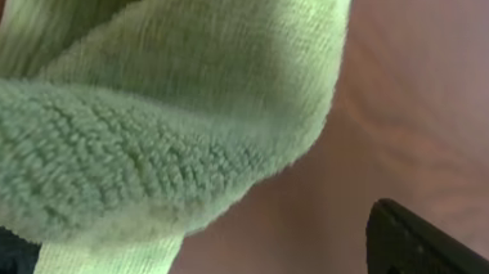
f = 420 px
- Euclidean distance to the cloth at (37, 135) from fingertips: 4 cm
